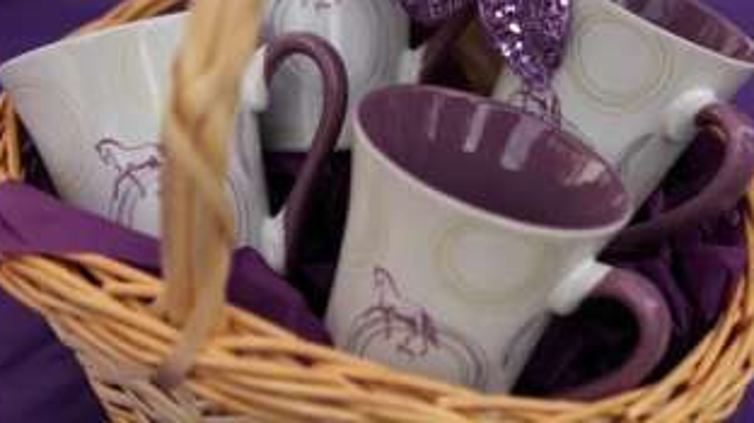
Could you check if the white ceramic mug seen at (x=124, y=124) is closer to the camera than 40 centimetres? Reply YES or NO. NO
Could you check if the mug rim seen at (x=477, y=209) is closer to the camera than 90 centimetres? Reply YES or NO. YES
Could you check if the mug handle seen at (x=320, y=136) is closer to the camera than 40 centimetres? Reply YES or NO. NO
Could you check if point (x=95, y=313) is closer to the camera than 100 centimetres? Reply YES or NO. YES
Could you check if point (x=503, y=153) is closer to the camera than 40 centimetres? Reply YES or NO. NO
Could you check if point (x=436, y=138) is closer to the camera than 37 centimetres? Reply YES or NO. NO
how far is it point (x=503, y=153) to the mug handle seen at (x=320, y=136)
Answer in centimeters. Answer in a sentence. The distance from point (x=503, y=153) to the mug handle seen at (x=320, y=136) is 6.6 centimetres.
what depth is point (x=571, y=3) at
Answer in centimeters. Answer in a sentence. The estimated depth of point (x=571, y=3) from the camera is 69.4 centimetres.
